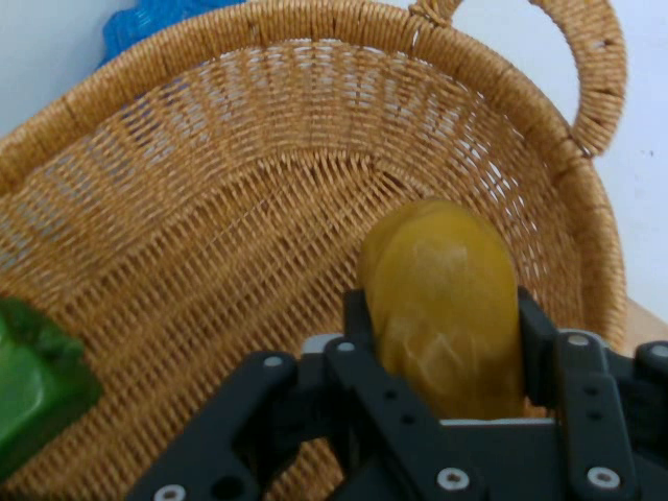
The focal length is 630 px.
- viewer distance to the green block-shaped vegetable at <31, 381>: 9.7 inches
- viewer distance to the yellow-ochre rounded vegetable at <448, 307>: 6.4 inches
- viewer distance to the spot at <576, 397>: 4.5 inches
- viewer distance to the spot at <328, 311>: 12.3 inches
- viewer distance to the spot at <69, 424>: 11.0 inches
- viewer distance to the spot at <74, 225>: 12.7 inches
